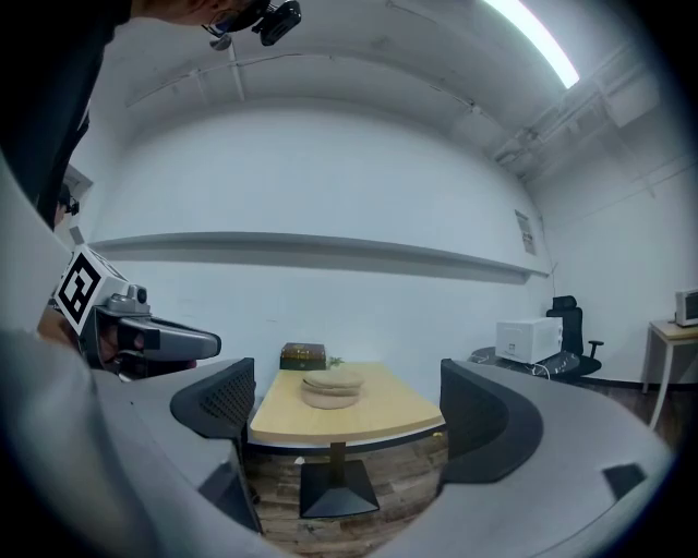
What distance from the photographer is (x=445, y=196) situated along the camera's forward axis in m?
1.18

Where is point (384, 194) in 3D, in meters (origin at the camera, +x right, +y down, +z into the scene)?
(0.243, -0.587, 1.046)

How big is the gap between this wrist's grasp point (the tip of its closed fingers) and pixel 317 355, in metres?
0.79

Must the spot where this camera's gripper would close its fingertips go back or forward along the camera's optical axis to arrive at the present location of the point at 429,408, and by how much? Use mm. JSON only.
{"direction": "forward", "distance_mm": 369}

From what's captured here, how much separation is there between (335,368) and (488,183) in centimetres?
237.8

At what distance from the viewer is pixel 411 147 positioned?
3.972 ft

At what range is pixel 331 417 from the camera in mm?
431

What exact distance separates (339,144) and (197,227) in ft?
3.71

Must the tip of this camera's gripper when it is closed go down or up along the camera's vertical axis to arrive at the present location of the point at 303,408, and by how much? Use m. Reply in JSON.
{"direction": "down", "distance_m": 0.381}

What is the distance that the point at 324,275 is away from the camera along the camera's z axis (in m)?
1.04

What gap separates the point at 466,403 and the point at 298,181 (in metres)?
1.17

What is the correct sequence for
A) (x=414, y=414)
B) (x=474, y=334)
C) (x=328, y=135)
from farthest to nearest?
(x=474, y=334) → (x=328, y=135) → (x=414, y=414)

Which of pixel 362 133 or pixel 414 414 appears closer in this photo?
pixel 414 414

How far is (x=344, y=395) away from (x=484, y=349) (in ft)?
4.36

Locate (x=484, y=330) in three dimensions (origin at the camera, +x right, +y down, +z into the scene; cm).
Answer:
(126.4, 47.2, 125.1)

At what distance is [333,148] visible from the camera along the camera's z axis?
1.02m

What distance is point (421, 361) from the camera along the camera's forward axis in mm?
1082

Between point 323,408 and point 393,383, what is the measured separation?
1.257ft

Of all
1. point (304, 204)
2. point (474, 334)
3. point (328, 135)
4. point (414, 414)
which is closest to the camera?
point (414, 414)

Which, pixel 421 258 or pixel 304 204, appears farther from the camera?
pixel 421 258

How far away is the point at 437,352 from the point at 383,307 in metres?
0.58

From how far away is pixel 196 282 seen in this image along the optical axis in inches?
33.50

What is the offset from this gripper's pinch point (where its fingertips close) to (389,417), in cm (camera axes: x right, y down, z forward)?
(14.0, 39.5, 33.1)

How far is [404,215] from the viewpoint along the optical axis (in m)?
1.05

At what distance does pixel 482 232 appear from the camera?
121.7 centimetres

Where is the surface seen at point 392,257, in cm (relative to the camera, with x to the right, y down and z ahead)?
(30.8, -16.0, 115.4)

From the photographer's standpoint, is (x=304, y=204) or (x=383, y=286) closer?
(x=304, y=204)
